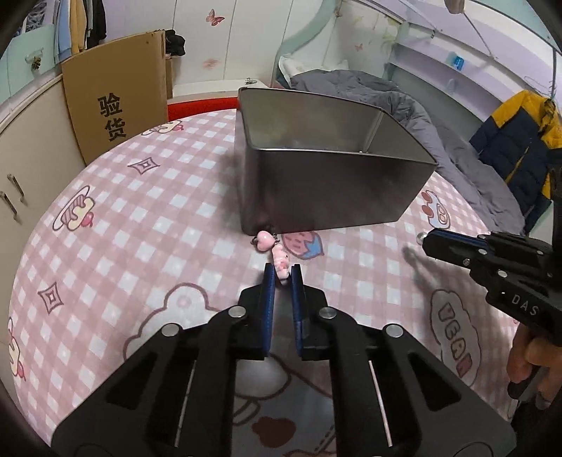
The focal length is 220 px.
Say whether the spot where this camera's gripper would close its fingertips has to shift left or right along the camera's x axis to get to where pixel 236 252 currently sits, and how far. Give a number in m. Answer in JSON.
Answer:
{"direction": "left", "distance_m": 0.029}

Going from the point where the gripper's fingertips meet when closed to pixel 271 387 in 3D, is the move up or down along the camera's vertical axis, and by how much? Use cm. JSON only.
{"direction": "down", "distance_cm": 5.2}

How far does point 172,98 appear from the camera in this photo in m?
1.017

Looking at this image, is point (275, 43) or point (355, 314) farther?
point (275, 43)

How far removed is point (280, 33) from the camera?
1.146 meters

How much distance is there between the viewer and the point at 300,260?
0.137 metres

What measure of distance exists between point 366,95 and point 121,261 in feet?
4.304

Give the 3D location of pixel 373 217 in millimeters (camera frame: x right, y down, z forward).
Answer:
(71, 0, 160)

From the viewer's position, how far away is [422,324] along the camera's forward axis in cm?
11.7

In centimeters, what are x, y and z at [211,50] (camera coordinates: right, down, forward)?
(-48.2, -112.7, 109.5)

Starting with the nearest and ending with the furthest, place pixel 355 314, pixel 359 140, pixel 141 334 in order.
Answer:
1. pixel 141 334
2. pixel 355 314
3. pixel 359 140

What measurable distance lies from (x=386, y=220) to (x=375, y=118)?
0.340 feet

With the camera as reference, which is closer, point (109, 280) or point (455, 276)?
point (109, 280)

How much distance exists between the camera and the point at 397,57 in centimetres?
144.6

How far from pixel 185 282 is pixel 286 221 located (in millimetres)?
72

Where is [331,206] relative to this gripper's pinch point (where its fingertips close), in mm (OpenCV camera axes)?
(31, -41, 4)

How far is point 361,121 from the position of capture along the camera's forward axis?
19.2 centimetres

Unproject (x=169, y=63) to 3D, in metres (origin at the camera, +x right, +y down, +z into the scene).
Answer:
(-0.610, -0.826, 0.831)

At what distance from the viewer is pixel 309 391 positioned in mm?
85

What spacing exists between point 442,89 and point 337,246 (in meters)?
1.937

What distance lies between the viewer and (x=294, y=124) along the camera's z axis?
0.595 feet

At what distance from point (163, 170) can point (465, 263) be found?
244 millimetres

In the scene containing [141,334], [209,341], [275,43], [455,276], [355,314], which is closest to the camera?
[209,341]

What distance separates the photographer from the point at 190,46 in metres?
1.007

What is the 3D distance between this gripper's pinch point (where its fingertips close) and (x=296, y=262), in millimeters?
12

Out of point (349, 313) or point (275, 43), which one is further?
point (275, 43)

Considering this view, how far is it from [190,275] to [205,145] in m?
0.135
